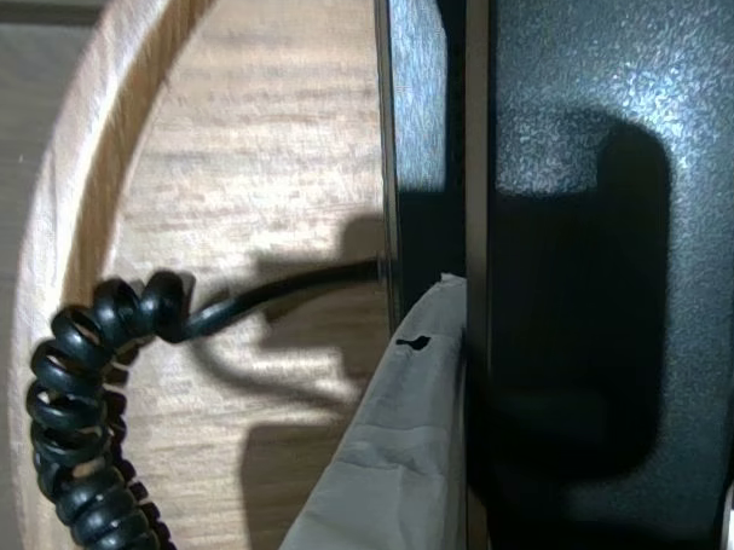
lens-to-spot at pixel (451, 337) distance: 11.9 centimetres
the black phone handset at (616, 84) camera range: 10.2 centimetres
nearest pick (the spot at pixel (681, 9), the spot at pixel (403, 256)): The spot at pixel (681, 9)
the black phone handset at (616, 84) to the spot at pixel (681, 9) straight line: 1.3 centimetres
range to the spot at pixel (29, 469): 19.9 centimetres
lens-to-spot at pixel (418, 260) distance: 17.2 centimetres
